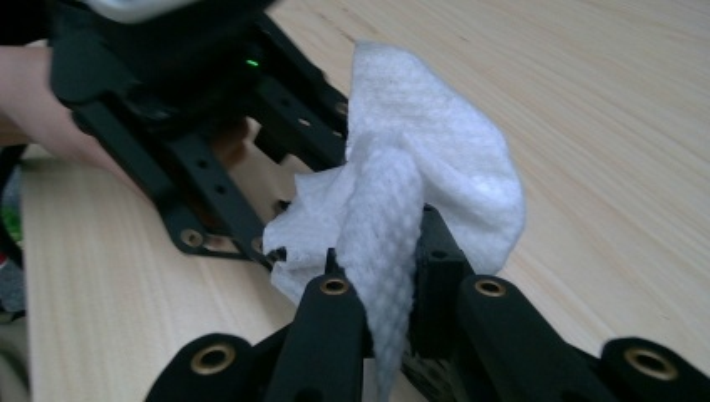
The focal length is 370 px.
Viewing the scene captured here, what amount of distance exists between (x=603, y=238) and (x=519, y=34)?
0.210 m

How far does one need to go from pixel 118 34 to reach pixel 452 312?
0.105 metres

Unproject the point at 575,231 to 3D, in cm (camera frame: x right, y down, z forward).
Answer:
(11.8, 1.7, 19.4)

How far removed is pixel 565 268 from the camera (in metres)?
0.181

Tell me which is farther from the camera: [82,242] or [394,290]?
[82,242]

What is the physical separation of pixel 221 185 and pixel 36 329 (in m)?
0.135

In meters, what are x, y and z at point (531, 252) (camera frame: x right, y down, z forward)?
(0.092, 0.027, 0.188)

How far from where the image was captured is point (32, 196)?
0.730 ft

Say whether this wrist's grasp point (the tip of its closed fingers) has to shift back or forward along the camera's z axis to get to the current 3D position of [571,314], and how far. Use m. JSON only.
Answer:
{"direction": "forward", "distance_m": 0.055}

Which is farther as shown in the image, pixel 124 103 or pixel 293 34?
pixel 293 34

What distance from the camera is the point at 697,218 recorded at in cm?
19.6

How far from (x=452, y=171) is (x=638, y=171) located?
0.191 m

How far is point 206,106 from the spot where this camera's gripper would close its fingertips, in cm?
7.1

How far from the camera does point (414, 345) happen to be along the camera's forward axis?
7.9cm

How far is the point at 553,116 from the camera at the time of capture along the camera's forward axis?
25.1cm

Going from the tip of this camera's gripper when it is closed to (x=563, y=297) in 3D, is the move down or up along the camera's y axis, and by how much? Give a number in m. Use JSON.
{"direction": "down", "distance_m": 0.040}

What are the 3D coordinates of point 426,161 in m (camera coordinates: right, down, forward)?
(0.018, -0.010, 0.093)

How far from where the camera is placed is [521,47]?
11.99 inches

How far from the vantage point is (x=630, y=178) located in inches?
8.45

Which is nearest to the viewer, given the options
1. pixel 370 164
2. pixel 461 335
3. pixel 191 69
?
pixel 461 335

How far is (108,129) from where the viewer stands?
0.109m

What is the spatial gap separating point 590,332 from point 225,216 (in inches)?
6.44

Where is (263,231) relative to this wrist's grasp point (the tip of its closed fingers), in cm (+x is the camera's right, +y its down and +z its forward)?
(-3.7, 0.3, 0.2)

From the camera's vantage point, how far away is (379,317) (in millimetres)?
73

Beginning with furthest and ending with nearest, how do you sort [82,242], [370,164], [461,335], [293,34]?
1. [293,34]
2. [82,242]
3. [370,164]
4. [461,335]

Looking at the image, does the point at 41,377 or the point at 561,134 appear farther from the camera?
the point at 561,134

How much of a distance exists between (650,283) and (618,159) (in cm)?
8.5
